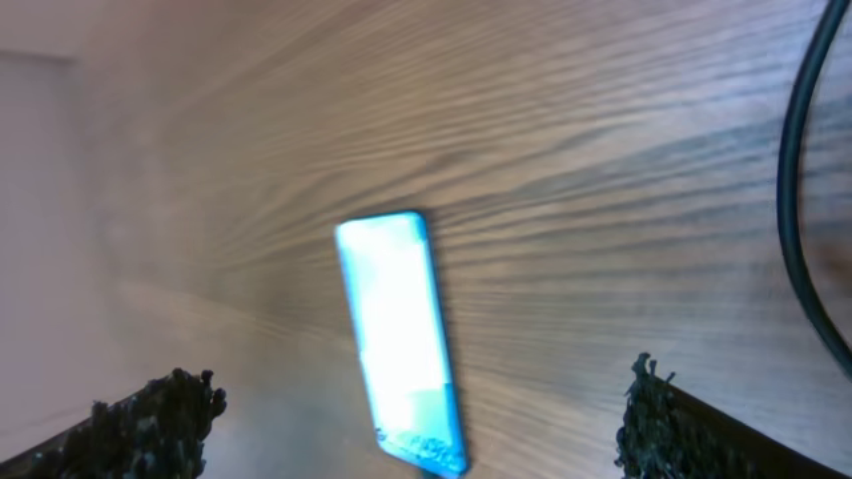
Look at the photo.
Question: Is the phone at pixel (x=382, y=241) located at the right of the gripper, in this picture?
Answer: no

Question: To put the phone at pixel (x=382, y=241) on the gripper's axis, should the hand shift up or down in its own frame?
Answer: down

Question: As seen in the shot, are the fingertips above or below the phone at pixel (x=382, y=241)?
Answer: below

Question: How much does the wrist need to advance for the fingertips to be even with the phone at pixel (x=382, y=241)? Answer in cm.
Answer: 15.9

